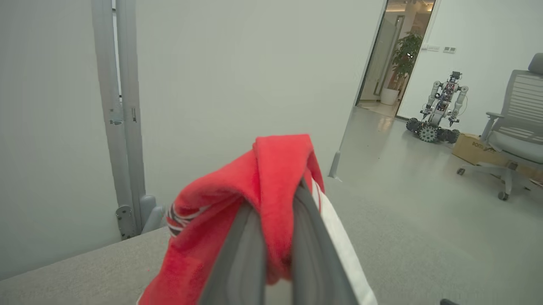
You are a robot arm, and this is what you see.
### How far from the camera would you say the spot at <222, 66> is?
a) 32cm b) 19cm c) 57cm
c

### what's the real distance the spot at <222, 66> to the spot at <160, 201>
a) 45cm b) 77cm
a

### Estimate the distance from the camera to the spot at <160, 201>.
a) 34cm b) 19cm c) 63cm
c

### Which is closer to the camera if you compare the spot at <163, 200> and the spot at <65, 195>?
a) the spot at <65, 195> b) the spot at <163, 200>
a

